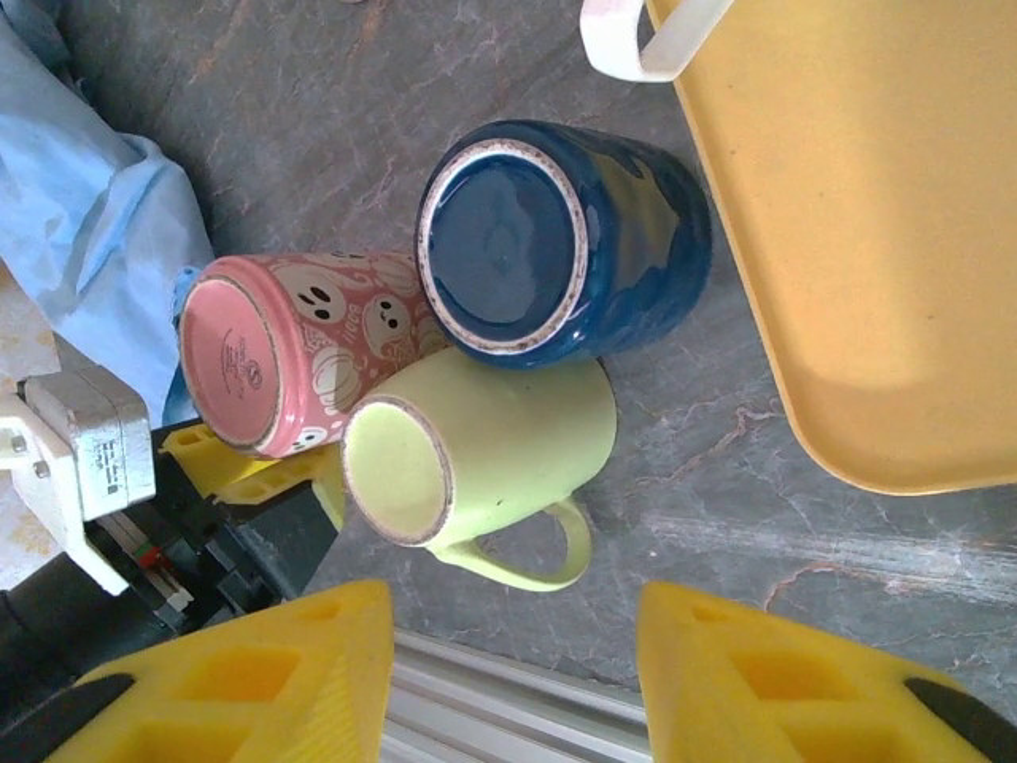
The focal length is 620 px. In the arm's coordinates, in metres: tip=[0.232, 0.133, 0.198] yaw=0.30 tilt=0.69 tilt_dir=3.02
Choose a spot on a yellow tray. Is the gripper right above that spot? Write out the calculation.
Yellow tray: pixel (858, 240)
Spot straight below the gripper: (794, 400)
Offset right in the image ≈ 0.015 m
Offset up in the image ≈ 0.057 m
Image right, in the arm's axes = (cos(yaw), sin(yaw)) = (cos(0.30), sin(0.30)) = (0.955, 0.296)
Image up, in the arm's axes = (-sin(yaw), cos(yaw)) = (-0.296, 0.955)
Move = offset right × image right + offset up × image up = 0.015 × (0.955, 0.296) + 0.057 × (-0.296, 0.955) = (-0.003, 0.059) m
New position = tip + move = (0.232, 0.133) + (-0.003, 0.059) = (0.229, 0.192) m
Distance to move = √((-0.003)² + 0.059²) = 0.059 m
Lined up (within 0.02 m)? 0.059 ≥ 0.02, so no
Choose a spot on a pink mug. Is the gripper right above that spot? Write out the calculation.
Pink mug: pixel (294, 358)
Spot straight below the gripper: (794, 400)
Offset right in the image ≈ -0.153 m
Offset up in the image ≈ 0.015 m
Image right, in the arm's axes = (cos(yaw), sin(yaw)) = (cos(0.30), sin(0.30)) = (0.955, 0.296)
Image up, in the arm's axes = (-sin(yaw), cos(yaw)) = (-0.296, 0.955)
Move = offset right × image right + offset up × image up = -0.153 × (0.955, 0.296) + 0.015 × (-0.296, 0.955) = (-0.151, -0.031) m
New position = tip + move = (0.232, 0.133) + (-0.151, -0.031) = (0.081, 0.102) m
Distance to move = √((-0.151)² + (-0.031)²) = 0.154 m
Lined up (within 0.02 m)? 0.154 ≥ 0.02, so no
